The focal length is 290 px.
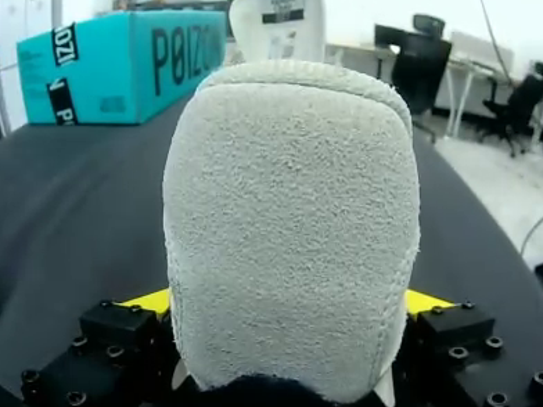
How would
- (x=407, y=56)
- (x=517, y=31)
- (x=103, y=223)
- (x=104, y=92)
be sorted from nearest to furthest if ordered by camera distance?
(x=103, y=223) → (x=104, y=92) → (x=407, y=56) → (x=517, y=31)

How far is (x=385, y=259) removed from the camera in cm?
6.1

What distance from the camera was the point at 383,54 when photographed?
214.9cm

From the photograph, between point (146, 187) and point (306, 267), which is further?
point (146, 187)

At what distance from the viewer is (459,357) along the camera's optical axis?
2.20 inches

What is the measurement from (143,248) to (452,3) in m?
3.73

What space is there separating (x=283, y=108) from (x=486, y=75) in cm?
322.0

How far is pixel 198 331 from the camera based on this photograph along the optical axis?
0.07 metres

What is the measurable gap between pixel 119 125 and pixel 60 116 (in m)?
0.13

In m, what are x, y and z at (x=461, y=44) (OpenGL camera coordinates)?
(2.208, 1.815, -2.502)

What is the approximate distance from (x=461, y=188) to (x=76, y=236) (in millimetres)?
351

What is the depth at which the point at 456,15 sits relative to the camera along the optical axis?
2.33 m

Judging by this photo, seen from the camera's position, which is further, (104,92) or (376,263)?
(104,92)

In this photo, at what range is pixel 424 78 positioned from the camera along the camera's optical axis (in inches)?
73.11

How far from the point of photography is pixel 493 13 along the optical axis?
2.21 m

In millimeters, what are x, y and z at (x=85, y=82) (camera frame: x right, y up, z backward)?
(-274, 167, -335)

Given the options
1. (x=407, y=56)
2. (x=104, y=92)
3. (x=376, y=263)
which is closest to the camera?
(x=376, y=263)

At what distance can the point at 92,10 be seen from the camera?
244.5cm

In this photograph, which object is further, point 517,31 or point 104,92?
point 517,31

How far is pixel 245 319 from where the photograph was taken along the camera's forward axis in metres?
0.06

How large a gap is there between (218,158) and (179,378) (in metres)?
0.07

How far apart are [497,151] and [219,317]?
3266 mm

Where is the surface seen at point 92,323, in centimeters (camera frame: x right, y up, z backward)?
(-5.3, -3.6, -6.9)
